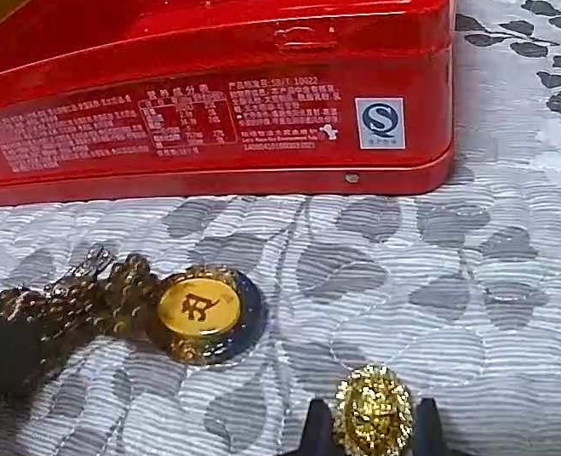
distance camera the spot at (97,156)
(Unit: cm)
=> 20.0
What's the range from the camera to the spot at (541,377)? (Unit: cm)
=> 12.0
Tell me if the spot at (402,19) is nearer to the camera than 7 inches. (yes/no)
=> Yes
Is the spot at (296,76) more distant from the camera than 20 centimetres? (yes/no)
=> No
